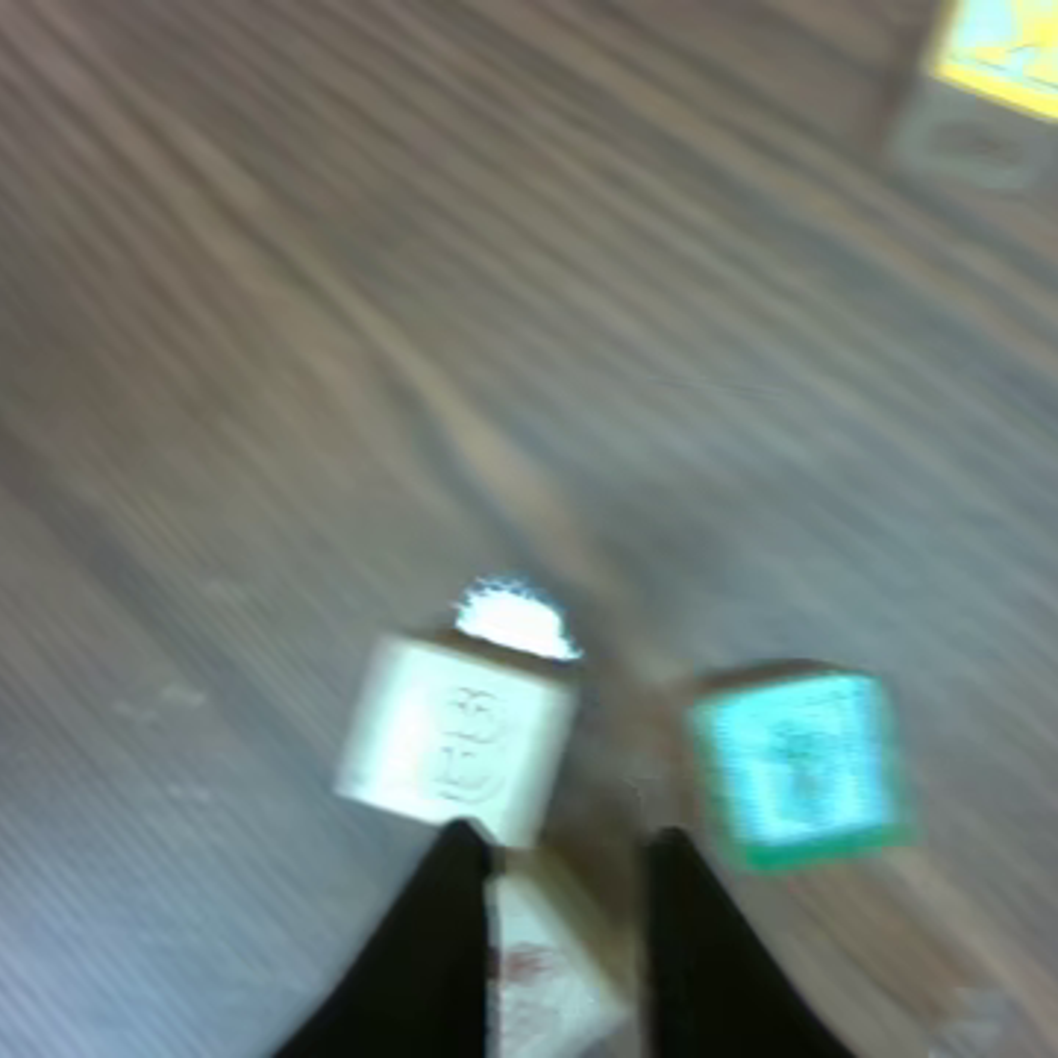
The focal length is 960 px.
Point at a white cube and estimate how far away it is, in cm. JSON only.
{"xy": [465, 709], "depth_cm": 16.4}
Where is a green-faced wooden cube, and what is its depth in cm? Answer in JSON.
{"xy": [797, 747], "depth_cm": 16.2}
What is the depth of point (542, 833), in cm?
19.1
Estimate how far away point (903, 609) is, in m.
0.19
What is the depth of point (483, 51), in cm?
20.8
